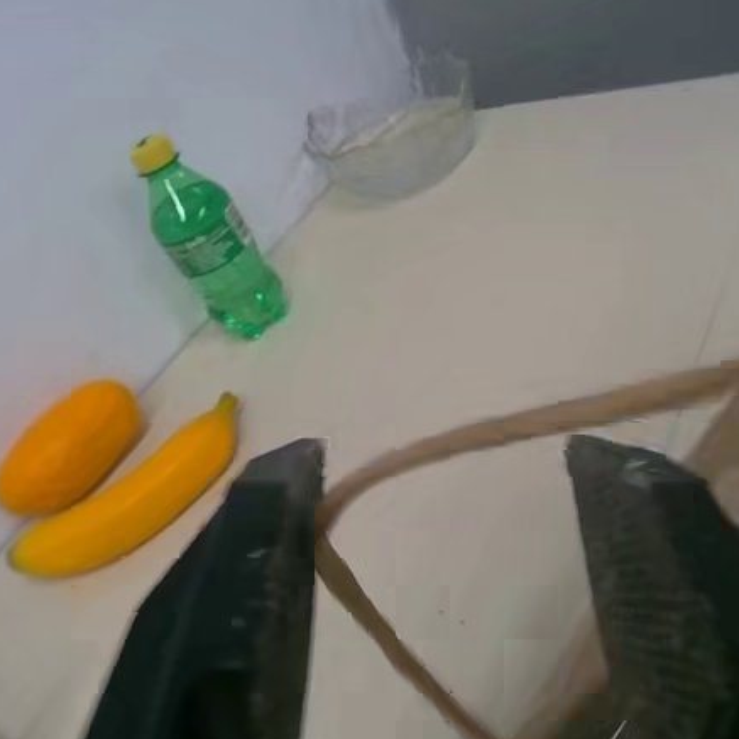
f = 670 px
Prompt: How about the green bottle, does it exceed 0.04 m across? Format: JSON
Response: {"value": true}

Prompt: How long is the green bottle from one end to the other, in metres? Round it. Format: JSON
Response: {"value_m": 0.16}

